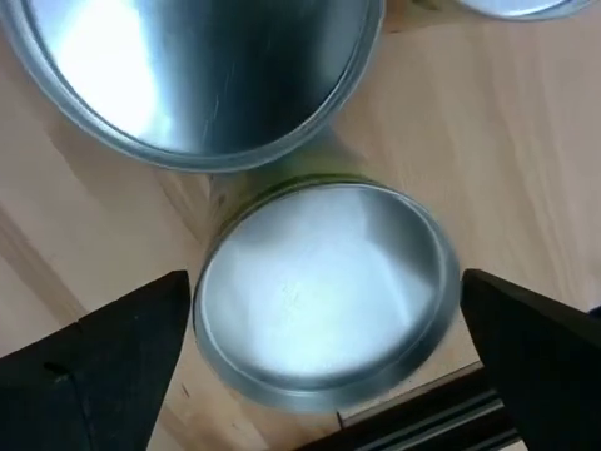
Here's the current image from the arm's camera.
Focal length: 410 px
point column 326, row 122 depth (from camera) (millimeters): 88
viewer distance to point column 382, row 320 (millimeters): 107
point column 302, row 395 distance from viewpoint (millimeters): 109
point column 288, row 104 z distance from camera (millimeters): 85
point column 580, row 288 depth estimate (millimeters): 248
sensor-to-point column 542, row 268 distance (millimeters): 239
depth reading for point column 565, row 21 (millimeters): 184
